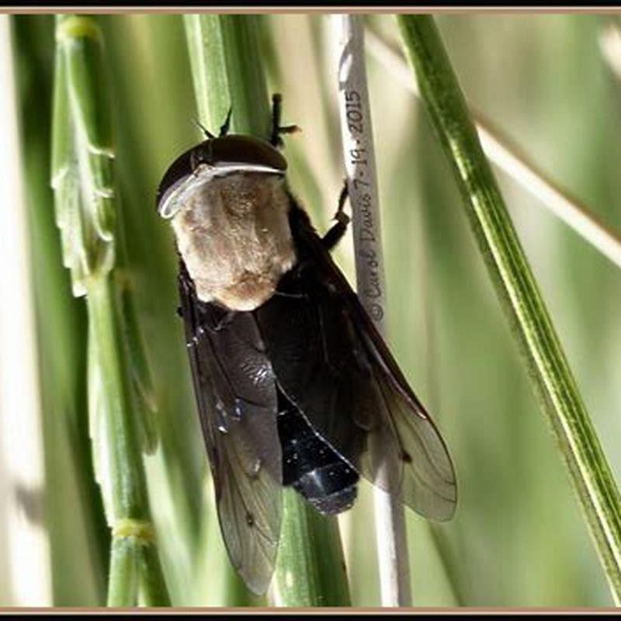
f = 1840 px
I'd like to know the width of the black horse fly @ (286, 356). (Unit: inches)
I'd say 0.4 in.
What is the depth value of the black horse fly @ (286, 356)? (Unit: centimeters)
Estimated at 9.7 cm.
